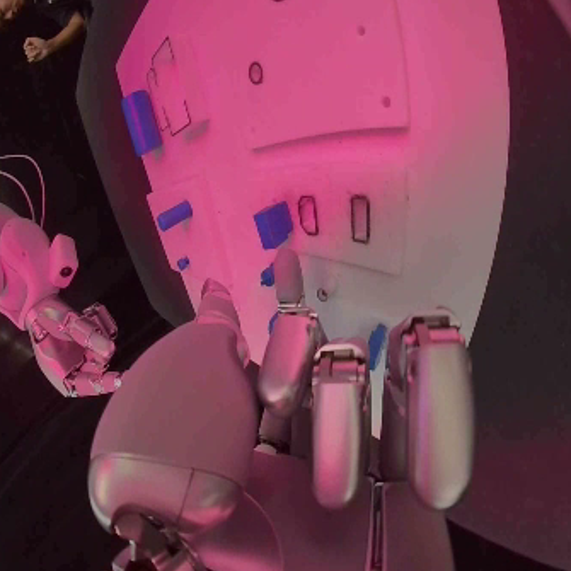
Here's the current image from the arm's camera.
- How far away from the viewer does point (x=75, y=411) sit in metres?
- About 0.646 m
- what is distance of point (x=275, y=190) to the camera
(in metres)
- About 0.170 m
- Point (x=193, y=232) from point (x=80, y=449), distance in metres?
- About 0.855 m
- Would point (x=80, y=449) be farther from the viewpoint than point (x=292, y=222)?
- Yes
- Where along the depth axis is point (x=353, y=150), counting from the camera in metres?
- About 0.129 m
